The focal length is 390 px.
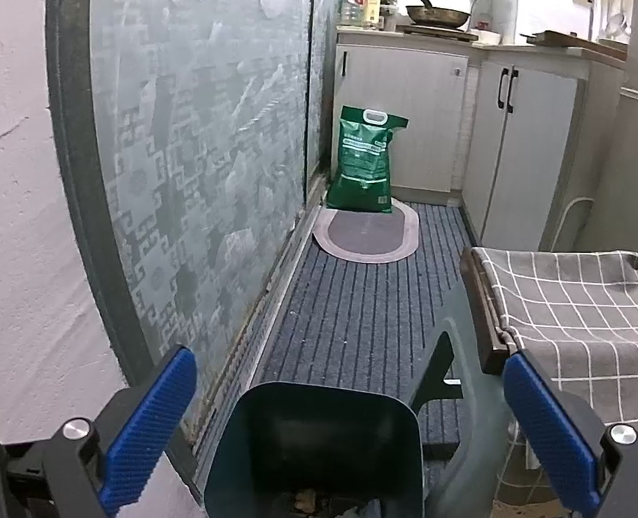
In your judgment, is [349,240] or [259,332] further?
[349,240]

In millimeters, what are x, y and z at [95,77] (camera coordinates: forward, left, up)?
(256, 190, 147)

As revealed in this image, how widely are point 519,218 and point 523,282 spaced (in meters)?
0.61

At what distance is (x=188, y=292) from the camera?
0.51 m

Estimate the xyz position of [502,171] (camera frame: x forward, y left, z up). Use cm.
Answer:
(104.4, -54.9, 25.9)

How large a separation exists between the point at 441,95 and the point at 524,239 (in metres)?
0.84

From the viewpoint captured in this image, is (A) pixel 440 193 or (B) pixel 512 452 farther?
(A) pixel 440 193

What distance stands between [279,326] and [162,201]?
2.009ft

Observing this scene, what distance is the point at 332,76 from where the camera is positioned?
60.00 inches

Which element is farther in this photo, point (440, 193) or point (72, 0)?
point (440, 193)

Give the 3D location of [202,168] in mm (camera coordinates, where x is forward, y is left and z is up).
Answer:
(504, 161, 123)

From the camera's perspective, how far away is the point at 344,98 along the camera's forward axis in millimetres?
1482

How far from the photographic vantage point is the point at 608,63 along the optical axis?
1.666 feet

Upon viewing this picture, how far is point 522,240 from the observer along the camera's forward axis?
0.86 metres

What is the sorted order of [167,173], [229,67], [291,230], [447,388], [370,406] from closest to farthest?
[167,173]
[370,406]
[229,67]
[447,388]
[291,230]

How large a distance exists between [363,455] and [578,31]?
1686mm

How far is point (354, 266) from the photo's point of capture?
1.23m

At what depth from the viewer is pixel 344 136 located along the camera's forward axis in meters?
1.49

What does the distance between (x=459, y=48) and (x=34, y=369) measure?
1606 mm

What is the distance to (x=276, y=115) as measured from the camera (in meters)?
0.81

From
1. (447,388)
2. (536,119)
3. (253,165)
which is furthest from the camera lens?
(536,119)

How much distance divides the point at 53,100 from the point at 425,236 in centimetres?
134.2

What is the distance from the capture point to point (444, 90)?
4.568 feet
